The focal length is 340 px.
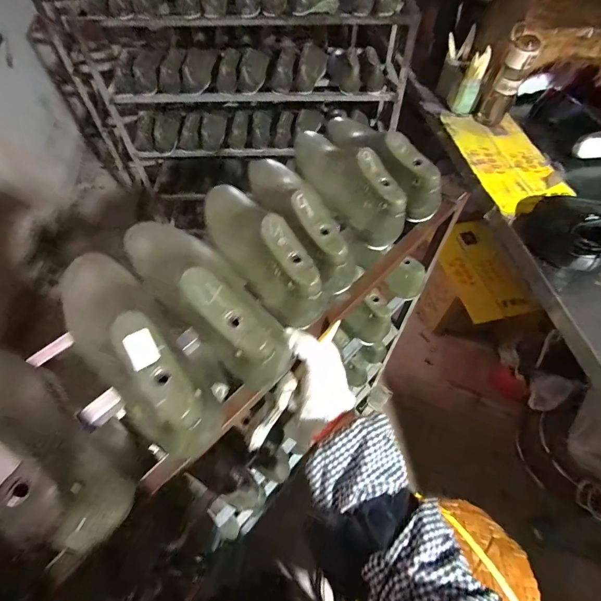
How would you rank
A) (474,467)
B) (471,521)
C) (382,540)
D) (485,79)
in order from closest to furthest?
1. (382,540)
2. (471,521)
3. (485,79)
4. (474,467)

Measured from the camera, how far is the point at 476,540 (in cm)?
69.7

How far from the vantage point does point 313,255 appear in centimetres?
39.9

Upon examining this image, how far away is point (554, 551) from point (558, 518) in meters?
0.105

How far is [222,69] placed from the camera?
43.29 inches

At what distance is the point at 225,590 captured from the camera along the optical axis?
1.025 metres

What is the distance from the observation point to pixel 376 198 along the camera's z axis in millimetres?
448

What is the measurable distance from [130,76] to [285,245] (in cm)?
114.9

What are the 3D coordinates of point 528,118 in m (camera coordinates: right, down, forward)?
(0.741, -0.592, 1.112)

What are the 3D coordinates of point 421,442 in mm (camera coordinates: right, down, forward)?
(576, 675, 1625)

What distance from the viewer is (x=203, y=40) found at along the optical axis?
1.287 m

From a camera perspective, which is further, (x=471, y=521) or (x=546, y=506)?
(x=546, y=506)

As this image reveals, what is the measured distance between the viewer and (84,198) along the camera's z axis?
201.7 centimetres

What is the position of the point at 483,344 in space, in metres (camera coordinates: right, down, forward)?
(0.753, 0.181, 1.407)

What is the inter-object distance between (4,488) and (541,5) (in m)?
1.382

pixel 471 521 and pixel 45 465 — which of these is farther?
pixel 471 521

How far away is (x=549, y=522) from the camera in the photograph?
1.157 metres

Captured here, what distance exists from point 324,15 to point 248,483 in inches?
47.00

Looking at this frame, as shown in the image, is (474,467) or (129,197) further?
(129,197)

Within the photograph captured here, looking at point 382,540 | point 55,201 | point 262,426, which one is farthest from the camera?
point 55,201

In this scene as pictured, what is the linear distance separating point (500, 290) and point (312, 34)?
4.093ft

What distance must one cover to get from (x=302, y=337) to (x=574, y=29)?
1198 mm

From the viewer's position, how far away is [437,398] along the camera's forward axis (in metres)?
1.589
